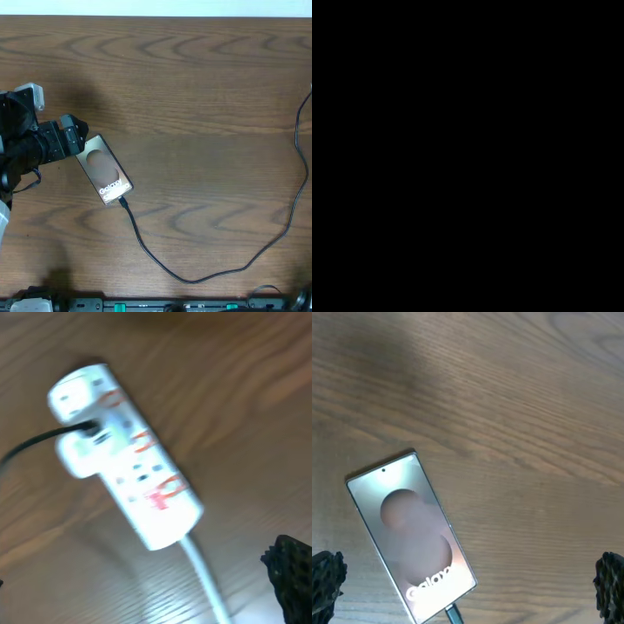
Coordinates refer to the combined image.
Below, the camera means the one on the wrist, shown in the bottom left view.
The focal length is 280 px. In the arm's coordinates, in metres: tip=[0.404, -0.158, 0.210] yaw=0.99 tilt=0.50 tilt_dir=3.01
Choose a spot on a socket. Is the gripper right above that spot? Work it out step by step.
Socket: pixel (129, 467)
Where the gripper would land: (163, 503)
Error right in the image ≈ -0.034 m
Error up in the image ≈ 0.036 m
Image right, in the arm's axes = (cos(yaw), sin(yaw)) = (cos(0.99), sin(0.99)) = (0.549, 0.836)
Image up, in the arm's axes = (-sin(yaw), cos(yaw)) = (-0.836, 0.549)
Move = error right × image right + error up × image up = -0.034 × (0.549, 0.836) + 0.036 × (-0.836, 0.549) = (-0.049, -0.009) m
New position = tip + move = (0.404, -0.158) + (-0.049, -0.009) = (0.355, -0.167) m
Length of the move = √((-0.049)² + (-0.009)²) = 0.050 m
Lined up (within 0.02 m)? 0.050 ≥ 0.02, so no
